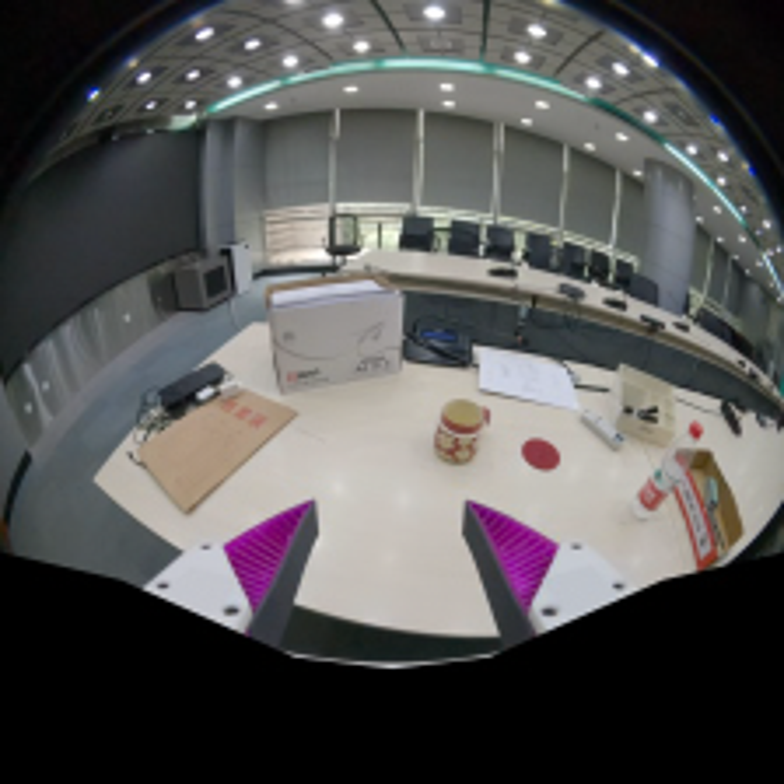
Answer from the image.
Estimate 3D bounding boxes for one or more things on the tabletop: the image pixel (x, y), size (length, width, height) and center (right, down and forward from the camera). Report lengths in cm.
1. patterned mug: [460, 425], [11.5, 8.0, 9.2], [13.4, 7.1, 57.0] cm

